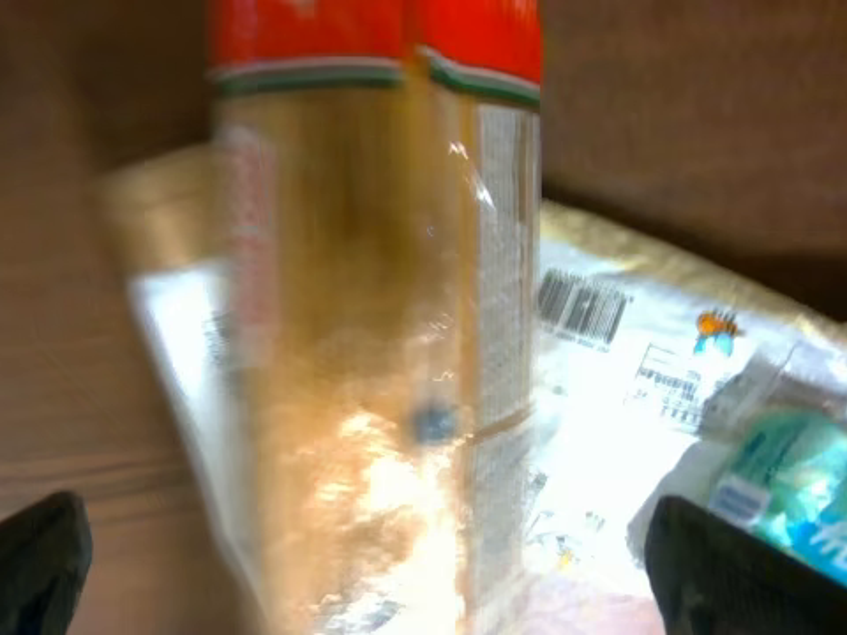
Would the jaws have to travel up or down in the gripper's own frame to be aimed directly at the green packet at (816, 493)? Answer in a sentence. The gripper should go down.
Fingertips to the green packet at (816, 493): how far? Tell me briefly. About 5.8 inches.
